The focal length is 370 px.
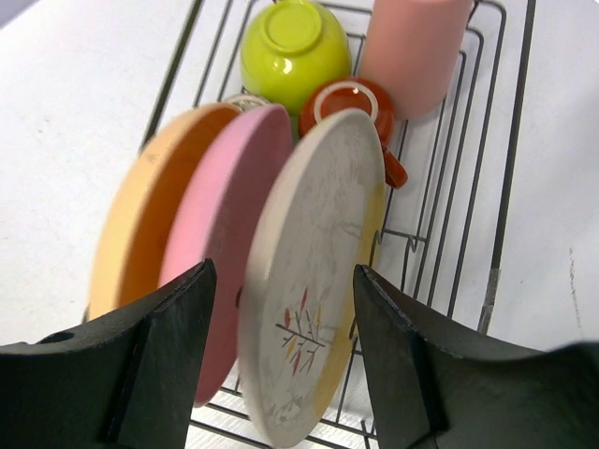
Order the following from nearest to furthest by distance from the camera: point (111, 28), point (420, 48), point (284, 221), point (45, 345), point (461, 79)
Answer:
point (45, 345) → point (284, 221) → point (420, 48) → point (461, 79) → point (111, 28)

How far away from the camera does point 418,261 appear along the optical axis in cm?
34.0

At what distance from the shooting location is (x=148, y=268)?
0.533 ft

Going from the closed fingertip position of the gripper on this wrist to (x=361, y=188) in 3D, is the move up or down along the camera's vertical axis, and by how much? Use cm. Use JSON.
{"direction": "up", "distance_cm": 4.3}

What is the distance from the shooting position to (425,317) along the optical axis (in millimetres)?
90

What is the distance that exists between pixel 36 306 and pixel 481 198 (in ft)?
1.497

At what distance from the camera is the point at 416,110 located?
1.074ft

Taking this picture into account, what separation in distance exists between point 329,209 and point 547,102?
303 millimetres

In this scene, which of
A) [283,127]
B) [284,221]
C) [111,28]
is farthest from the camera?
[111,28]

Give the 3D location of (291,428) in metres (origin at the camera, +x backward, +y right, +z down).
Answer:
(-0.204, -0.004, 0.113)

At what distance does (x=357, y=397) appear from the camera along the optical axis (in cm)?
32.4

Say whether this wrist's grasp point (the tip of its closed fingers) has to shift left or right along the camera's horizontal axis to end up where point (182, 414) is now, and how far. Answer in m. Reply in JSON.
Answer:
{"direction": "left", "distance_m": 0.029}

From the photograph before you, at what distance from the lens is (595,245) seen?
0.331 m

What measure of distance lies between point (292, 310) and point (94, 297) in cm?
8.9

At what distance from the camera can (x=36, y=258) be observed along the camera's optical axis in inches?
14.96

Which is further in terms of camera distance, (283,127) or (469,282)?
(469,282)

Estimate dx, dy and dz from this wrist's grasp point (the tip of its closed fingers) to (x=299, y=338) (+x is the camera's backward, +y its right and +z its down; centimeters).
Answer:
(-4.8, 0.7, 4.2)

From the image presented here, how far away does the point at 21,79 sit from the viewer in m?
0.423

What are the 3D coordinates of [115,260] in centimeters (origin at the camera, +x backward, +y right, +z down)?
(-15.3, -7.6, 1.4)

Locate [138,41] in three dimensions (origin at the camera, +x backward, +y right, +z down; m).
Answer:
(-0.418, -0.184, -0.214)

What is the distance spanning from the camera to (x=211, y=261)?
148 millimetres

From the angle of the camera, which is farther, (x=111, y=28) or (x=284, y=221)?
(x=111, y=28)

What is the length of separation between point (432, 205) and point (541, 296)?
0.413 ft

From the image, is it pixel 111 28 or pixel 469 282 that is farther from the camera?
pixel 111 28

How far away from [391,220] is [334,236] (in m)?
0.149

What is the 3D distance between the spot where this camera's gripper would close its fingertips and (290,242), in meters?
0.015

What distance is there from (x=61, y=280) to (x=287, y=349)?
303 mm
